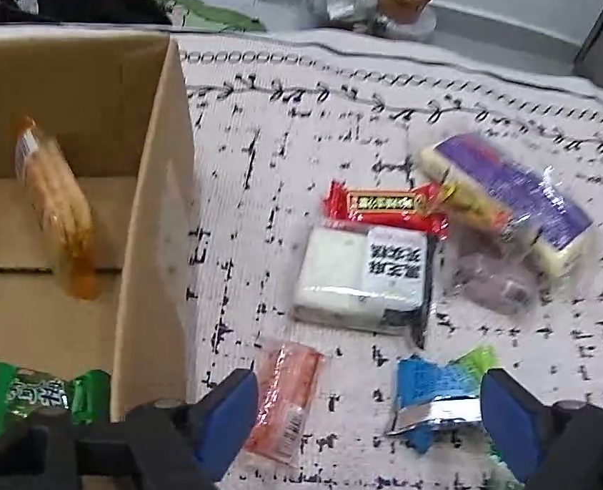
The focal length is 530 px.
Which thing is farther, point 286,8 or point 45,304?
point 286,8

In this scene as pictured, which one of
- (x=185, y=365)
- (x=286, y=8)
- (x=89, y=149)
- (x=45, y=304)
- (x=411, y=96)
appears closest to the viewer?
(x=185, y=365)

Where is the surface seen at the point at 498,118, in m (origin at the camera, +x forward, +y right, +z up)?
(0.344, 0.135, 0.089)

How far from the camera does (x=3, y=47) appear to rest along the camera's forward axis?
0.220 metres

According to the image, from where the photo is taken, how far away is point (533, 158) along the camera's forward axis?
32.6 centimetres

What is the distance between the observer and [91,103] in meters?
0.250

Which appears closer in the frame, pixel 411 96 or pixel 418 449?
pixel 418 449

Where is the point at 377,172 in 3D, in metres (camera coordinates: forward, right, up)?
(0.315, 0.045, 0.044)

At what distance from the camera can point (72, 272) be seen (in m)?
0.231

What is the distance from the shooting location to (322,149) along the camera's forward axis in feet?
1.058

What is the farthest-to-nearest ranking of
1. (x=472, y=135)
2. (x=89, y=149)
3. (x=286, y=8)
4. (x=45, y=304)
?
(x=286, y=8), (x=472, y=135), (x=89, y=149), (x=45, y=304)

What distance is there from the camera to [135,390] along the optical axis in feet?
0.464

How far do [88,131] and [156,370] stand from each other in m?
0.154

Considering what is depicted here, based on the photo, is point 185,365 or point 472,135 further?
point 472,135

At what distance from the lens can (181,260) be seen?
224 millimetres

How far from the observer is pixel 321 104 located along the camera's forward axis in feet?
1.114

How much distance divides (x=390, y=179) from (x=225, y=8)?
1039 mm

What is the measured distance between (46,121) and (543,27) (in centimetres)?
134.7

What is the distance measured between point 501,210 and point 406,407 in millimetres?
115

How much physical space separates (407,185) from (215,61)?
0.166 metres

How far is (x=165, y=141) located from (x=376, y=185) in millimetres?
143

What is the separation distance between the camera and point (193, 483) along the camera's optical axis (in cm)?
7.3

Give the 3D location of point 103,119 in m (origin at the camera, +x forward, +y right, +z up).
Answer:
(0.258, -0.104, 0.064)
